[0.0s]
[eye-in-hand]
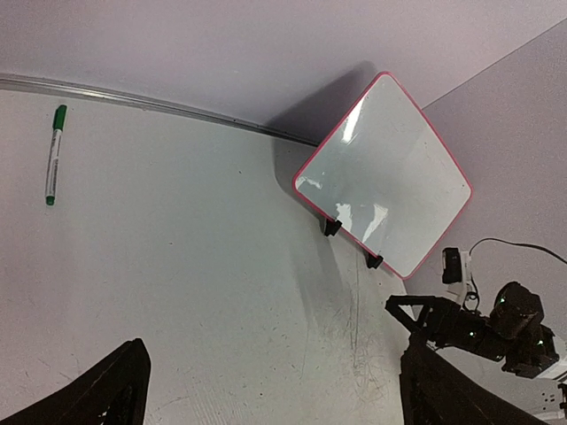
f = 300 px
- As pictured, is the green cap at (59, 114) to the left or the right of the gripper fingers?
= left
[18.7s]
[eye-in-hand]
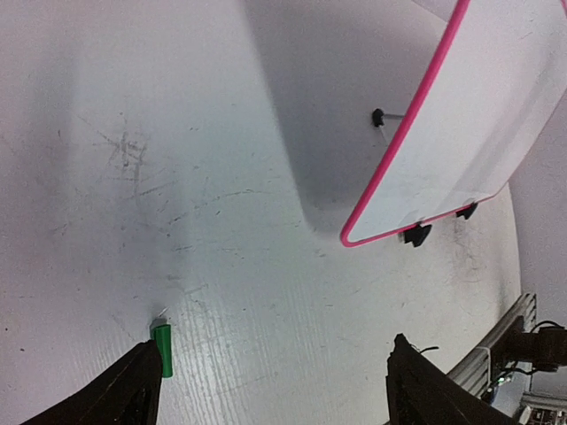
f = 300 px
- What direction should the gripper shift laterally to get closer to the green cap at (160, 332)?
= left
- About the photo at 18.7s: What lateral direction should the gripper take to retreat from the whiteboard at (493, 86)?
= left
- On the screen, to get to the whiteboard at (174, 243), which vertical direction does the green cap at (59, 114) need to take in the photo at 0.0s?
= down
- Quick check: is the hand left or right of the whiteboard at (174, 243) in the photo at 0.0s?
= right
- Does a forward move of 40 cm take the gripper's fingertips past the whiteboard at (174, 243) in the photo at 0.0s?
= Yes.
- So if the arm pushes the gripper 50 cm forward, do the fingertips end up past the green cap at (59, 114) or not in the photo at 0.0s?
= Yes.
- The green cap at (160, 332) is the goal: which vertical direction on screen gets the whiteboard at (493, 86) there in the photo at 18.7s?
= down
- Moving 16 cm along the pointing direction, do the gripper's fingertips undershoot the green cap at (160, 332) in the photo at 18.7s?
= No.
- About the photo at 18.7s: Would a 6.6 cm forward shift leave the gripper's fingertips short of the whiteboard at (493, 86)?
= Yes.
